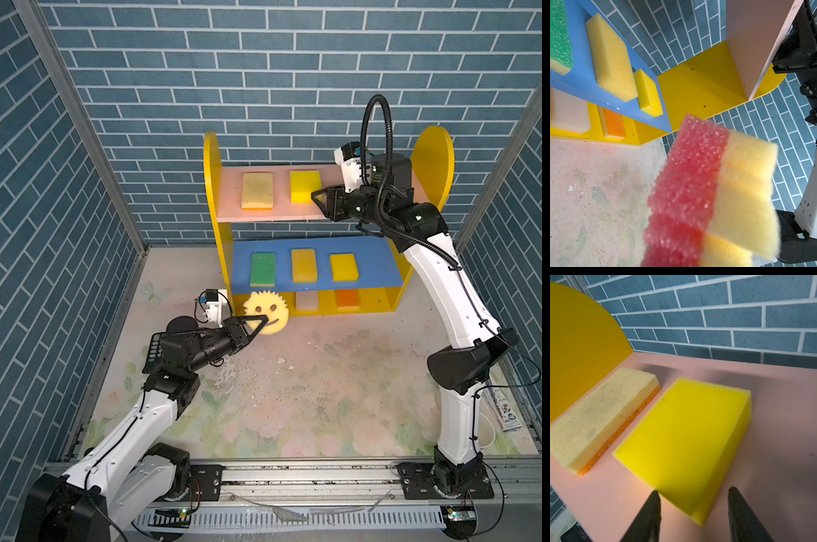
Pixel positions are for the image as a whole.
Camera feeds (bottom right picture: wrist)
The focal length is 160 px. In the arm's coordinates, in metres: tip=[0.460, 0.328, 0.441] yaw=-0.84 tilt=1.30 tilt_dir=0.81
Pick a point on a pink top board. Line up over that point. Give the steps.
Pink top board: at (808, 427)
Where the gripper would land: (689, 496)
Offset right in the image ≈ 0.087 m
Offset up in the image ≈ 0.043 m
Image right, in the arm's axes = (cos(yaw), sin(yaw)) = (cos(-0.84), sin(-0.84)) = (0.667, -0.745)
Image up, in the arm's axes = (-sin(yaw), cos(yaw)) = (0.745, 0.667)
Move = offset right * image right + offset up * image up = 0.087 * (0.667, -0.745) + 0.043 * (0.745, 0.667) = (0.090, -0.036) m
Goal = tip + move = (0.460, 0.328) + (0.090, -0.036) = (0.550, 0.292) m
Distance to move = sqrt(0.090^2 + (-0.036)^2) = 0.097 m
Lined up to begin with (within 0.02 m)? 0.097 >= 0.02, so no
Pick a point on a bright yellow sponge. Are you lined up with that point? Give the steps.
Bright yellow sponge: at (682, 432)
Where the gripper would land: (689, 496)
Offset right in the image ≈ -0.001 m
Offset up in the image ≈ 0.032 m
Image right, in the arm's axes = (cos(yaw), sin(yaw)) = (cos(-0.84), sin(-0.84)) = (0.667, -0.745)
Image up, in the arm's axes = (-sin(yaw), cos(yaw)) = (0.745, 0.667)
Move = offset right * image right + offset up * image up = -0.001 * (0.667, -0.745) + 0.032 * (0.745, 0.667) = (0.023, 0.022) m
Goal = tip + move = (0.460, 0.328) + (0.023, 0.022) = (0.483, 0.350) m
Distance to move = sqrt(0.023^2 + 0.022^2) = 0.032 m
Lined up (within 0.02 m)? 0.032 >= 0.02, so no
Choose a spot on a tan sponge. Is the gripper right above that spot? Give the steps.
Tan sponge: at (599, 417)
Where the gripper would land: (689, 496)
Offset right in the image ≈ -0.093 m
Offset up in the image ≈ 0.076 m
Image right, in the arm's axes = (cos(yaw), sin(yaw)) = (cos(-0.84), sin(-0.84)) = (0.667, -0.745)
Image up, in the arm's axes = (-sin(yaw), cos(yaw)) = (0.745, 0.667)
Move = offset right * image right + offset up * image up = -0.093 * (0.667, -0.745) + 0.076 * (0.745, 0.667) = (-0.005, 0.120) m
Goal = tip + move = (0.460, 0.328) + (-0.005, 0.120) = (0.455, 0.448) m
Distance to move = sqrt((-0.005)^2 + 0.120^2) = 0.120 m
Lined up (within 0.02 m)? 0.120 >= 0.02, so no
